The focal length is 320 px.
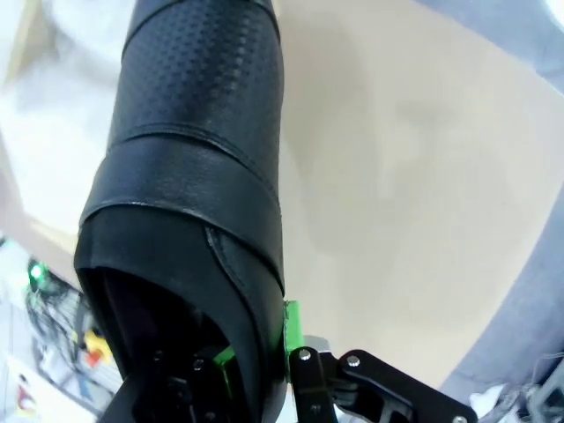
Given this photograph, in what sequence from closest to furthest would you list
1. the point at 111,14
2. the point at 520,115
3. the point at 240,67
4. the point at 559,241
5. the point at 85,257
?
the point at 85,257
the point at 240,67
the point at 520,115
the point at 111,14
the point at 559,241

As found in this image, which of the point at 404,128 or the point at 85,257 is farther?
the point at 404,128

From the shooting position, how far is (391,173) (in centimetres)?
35.9

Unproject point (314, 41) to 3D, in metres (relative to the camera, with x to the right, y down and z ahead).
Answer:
(0.037, -0.203, 0.329)

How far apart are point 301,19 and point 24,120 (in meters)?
0.512

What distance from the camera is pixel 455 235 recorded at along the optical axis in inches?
14.38

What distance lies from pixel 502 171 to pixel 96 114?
56.1cm

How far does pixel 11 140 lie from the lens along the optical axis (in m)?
0.452

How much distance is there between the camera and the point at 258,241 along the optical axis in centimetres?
9.5

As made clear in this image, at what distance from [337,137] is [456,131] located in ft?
0.469

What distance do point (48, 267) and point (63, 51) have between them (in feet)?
1.343

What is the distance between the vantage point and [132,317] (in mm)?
105

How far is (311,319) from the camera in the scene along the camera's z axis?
439 millimetres

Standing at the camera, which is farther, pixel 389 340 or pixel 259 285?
pixel 389 340

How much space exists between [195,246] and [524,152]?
413mm

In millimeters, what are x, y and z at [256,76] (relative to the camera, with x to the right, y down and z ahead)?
(-9, -51, 107)

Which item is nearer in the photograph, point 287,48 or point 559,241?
point 287,48

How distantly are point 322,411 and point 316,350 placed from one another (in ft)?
0.096

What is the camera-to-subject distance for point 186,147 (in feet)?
0.293

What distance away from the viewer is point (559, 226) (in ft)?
3.615

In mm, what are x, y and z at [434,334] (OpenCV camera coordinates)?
(222, 169, 413)

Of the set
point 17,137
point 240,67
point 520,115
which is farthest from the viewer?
point 17,137

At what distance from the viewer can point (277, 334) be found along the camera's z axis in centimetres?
10.3
